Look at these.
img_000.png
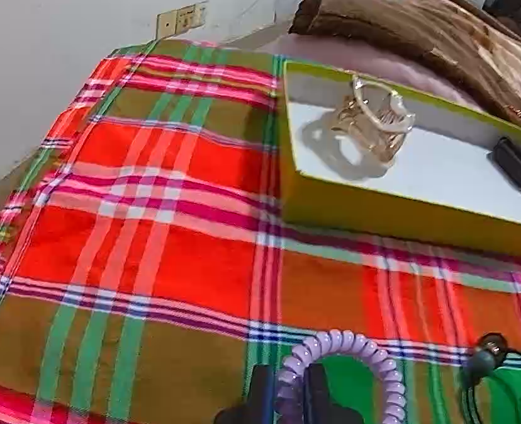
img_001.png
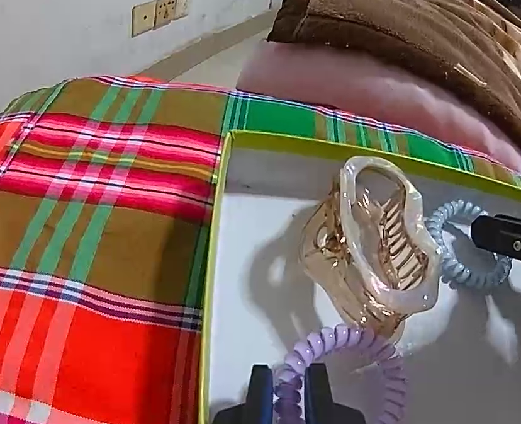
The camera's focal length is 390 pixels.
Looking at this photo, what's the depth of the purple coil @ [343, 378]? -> ~133 millimeters.
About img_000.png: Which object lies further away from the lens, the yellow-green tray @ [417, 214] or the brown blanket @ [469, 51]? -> The brown blanket.
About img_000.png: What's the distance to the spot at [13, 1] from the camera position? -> ~578 millimeters.
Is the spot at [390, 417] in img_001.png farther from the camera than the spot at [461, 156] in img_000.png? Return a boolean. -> False
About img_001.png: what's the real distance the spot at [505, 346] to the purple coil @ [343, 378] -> ~96 millimeters.
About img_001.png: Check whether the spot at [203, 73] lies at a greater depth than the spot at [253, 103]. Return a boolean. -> True
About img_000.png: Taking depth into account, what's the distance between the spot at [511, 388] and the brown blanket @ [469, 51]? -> ~639 millimeters.
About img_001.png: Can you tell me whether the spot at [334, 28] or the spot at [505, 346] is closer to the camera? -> The spot at [505, 346].
